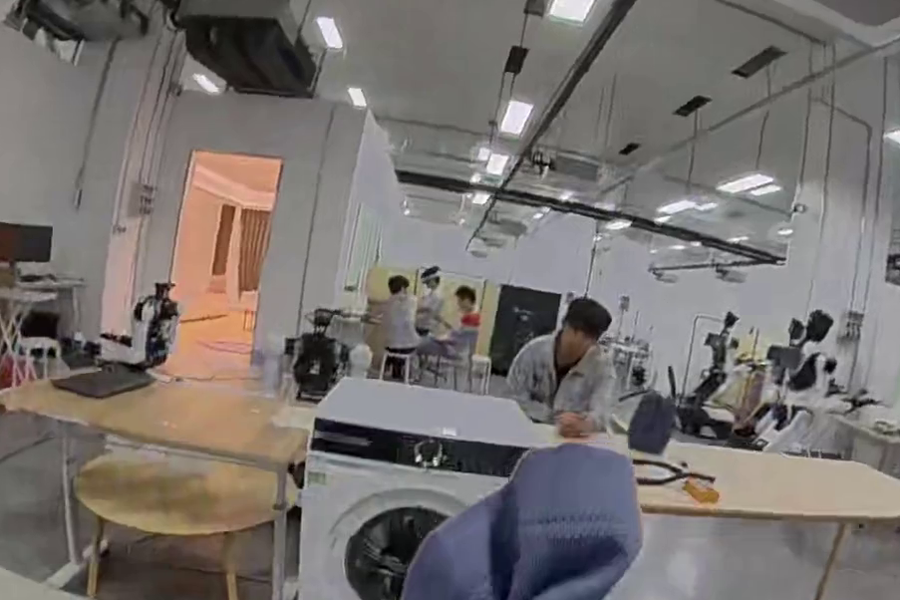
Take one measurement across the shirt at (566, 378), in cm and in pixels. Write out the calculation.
Real span: about 48.4 cm
Edges: (508, 373), (613, 382)
Span in the image = sqrt((613 - 508)^2 + (382 - 373)^2) = 105 px
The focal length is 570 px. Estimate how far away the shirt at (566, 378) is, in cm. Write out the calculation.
Depth = focal length * real span / span in the image = 570 * 48.4 / 105 = 262.7 cm
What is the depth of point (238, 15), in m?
3.929
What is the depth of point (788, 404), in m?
4.036
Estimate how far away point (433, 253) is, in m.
7.918
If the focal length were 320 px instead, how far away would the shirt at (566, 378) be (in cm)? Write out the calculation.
Depth = focal length * real span / span in the image = 320 * 48.4 / 105 = 147.5 cm
